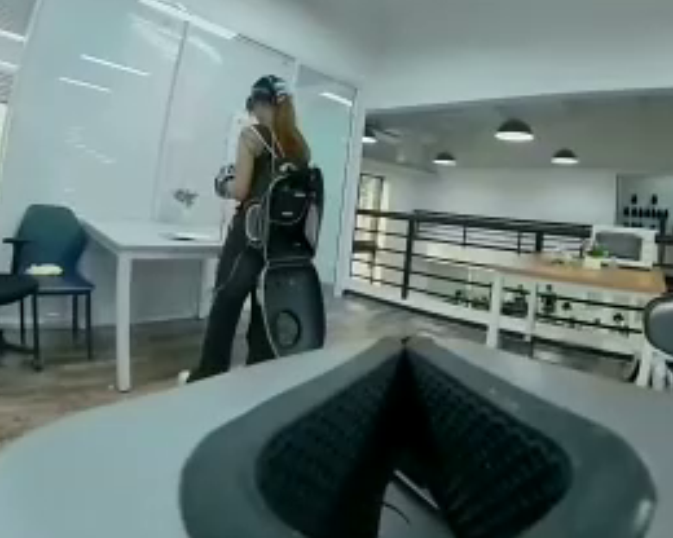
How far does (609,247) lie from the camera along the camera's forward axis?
2282 mm

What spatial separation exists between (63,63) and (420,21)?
132.09 inches

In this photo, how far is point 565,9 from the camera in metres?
2.46

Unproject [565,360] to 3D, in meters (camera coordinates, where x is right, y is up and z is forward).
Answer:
(1.675, -0.773, 2.719)

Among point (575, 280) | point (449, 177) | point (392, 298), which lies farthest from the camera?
point (449, 177)

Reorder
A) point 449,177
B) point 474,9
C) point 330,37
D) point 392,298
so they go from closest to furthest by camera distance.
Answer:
point 474,9, point 330,37, point 392,298, point 449,177

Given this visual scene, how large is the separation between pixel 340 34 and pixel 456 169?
258.5 centimetres

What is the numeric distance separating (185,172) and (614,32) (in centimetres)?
365.2

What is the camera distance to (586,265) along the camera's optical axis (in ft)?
7.36

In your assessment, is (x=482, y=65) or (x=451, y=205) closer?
(x=482, y=65)

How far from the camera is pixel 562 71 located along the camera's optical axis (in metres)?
2.61

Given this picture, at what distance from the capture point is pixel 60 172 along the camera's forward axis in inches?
90.40

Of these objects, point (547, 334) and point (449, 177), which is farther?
point (449, 177)

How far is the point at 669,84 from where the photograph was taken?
2.06 meters

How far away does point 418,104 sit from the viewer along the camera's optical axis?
3672 mm

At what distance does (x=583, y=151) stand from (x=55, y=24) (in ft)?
19.10

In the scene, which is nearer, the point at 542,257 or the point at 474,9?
the point at 542,257

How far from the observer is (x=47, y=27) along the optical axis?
6.376 feet

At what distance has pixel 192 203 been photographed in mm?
2921

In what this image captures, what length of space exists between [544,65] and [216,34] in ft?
9.30

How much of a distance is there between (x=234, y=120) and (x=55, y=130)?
4.510 feet

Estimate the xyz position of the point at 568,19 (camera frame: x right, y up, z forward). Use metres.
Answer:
(1.972, 2.039, 2.472)

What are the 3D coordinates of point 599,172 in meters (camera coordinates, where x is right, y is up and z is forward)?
(3.479, 1.125, 4.366)
